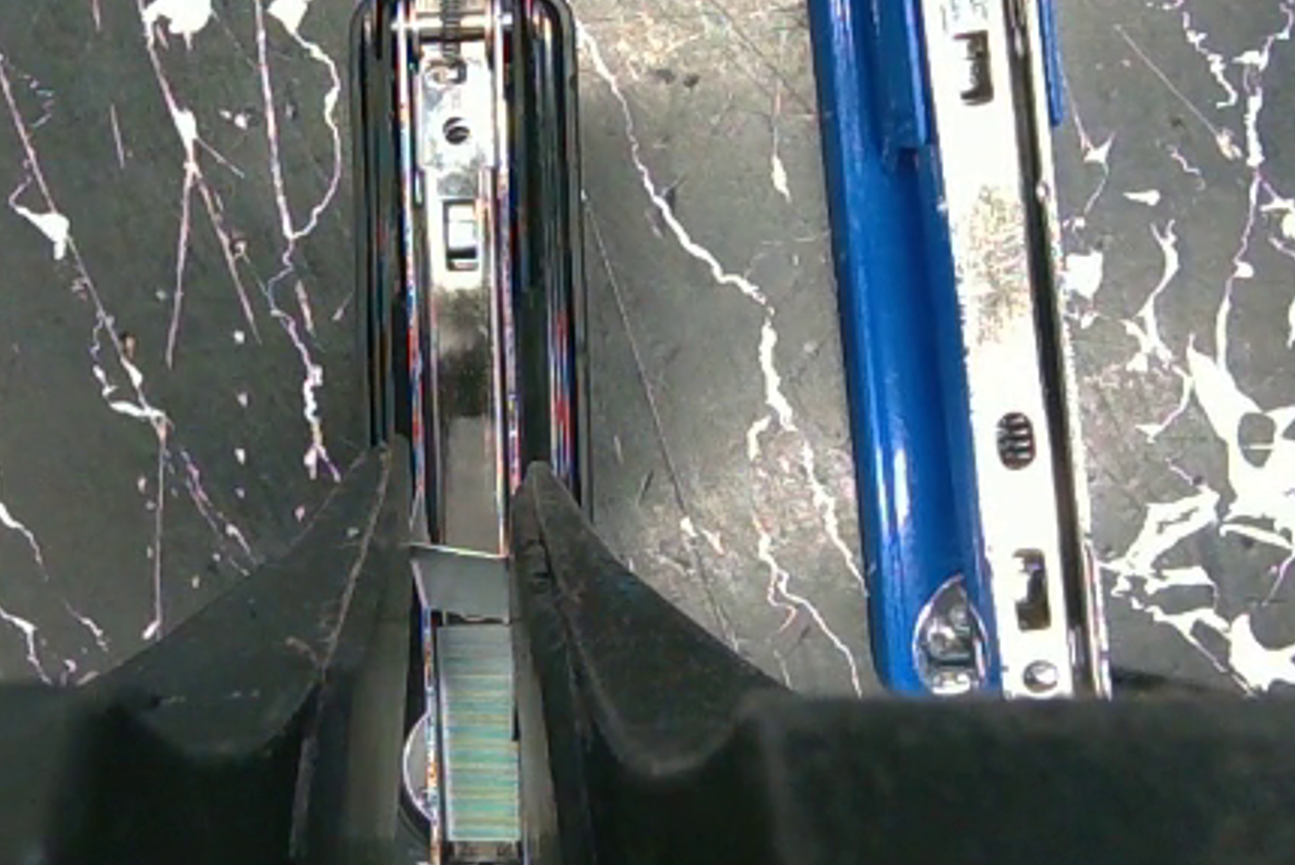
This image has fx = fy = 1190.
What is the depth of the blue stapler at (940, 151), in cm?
18.1
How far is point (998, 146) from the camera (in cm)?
16.9
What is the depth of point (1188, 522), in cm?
20.2
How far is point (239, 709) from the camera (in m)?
0.070
